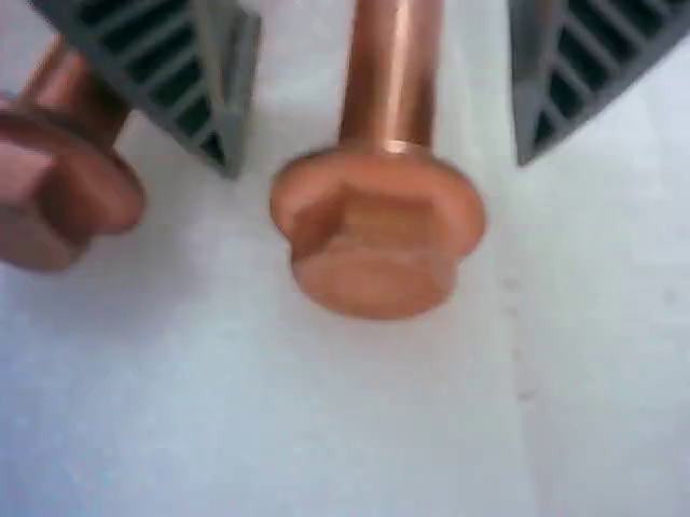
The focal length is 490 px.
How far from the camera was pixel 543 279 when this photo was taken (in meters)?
0.132

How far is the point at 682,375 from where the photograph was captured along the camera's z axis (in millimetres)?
134

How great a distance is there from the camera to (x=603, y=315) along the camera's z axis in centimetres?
13.3

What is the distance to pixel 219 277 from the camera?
0.128 metres

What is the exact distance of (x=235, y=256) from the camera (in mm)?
128

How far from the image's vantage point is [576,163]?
13.3 cm

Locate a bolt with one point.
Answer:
(377, 232)

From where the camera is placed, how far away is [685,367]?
0.134 meters

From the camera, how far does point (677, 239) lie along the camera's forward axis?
0.433 feet
